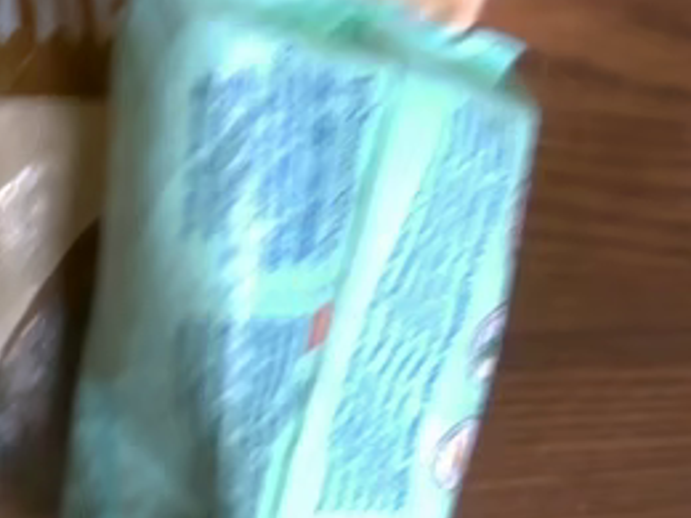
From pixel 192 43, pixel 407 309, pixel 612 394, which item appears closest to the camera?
pixel 192 43

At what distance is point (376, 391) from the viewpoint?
4.88 inches

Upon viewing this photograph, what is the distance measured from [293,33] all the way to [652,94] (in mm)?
139

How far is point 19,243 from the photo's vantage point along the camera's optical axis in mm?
125

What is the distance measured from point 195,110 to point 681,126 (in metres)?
0.159

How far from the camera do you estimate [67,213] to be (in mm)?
127

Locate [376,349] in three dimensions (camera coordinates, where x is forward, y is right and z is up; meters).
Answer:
(0.121, 0.004, -0.012)

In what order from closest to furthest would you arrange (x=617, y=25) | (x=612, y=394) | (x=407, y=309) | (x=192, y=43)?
(x=192, y=43) → (x=407, y=309) → (x=617, y=25) → (x=612, y=394)

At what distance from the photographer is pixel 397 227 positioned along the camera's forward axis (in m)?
0.115

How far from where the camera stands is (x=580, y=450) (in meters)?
0.237

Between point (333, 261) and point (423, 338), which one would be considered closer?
point (333, 261)

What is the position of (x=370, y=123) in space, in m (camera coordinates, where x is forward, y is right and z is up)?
(0.105, 0.002, 0.016)

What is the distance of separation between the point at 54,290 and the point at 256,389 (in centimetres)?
4.6

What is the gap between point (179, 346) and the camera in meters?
0.098

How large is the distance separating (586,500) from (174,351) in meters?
0.177

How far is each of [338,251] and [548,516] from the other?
159 mm

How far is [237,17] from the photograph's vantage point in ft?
0.305

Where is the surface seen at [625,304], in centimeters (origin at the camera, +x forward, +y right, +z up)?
(23.0, 6.7, -1.2)

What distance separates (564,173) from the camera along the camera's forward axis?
0.681 feet

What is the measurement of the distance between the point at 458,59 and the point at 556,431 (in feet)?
0.441

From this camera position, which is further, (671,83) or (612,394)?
(612,394)

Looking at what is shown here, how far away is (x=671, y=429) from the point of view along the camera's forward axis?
0.253 m
